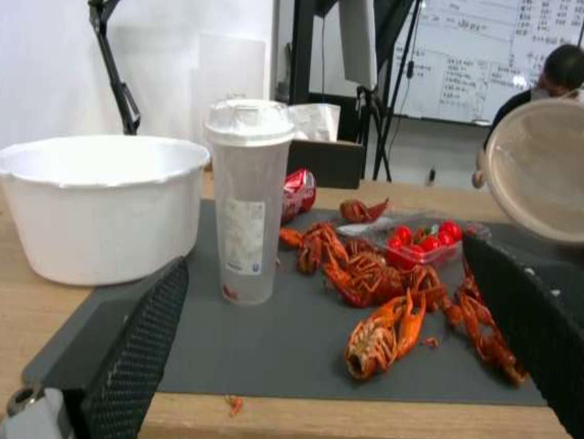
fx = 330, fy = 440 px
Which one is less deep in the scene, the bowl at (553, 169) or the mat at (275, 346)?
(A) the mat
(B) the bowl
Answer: A
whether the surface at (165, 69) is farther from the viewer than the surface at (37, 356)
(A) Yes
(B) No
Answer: A
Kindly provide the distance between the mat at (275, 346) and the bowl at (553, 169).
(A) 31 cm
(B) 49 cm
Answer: B
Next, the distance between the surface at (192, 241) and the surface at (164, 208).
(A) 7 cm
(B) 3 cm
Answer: A
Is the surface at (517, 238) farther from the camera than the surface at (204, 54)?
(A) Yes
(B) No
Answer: B
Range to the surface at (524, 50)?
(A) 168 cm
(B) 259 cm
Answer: B
